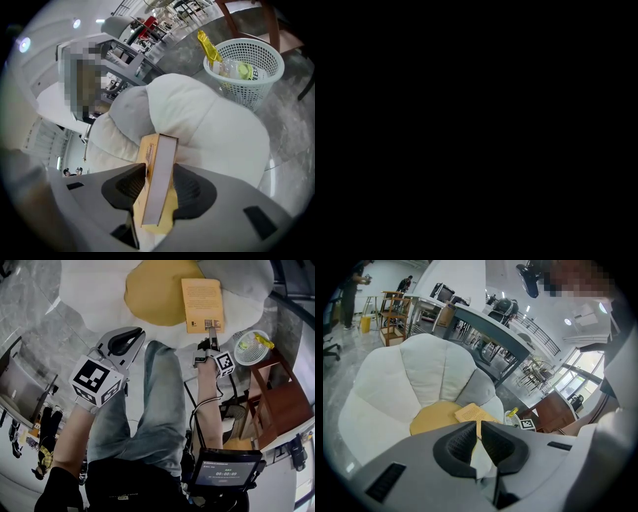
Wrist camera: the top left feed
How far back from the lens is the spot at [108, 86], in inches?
81.6 in
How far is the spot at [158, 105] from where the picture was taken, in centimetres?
20.4 cm
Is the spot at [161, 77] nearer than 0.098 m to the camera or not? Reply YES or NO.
NO
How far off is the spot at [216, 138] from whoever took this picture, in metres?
0.102 m
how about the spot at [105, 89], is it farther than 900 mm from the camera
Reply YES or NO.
NO
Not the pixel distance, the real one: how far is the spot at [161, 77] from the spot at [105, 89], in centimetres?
53.9 cm
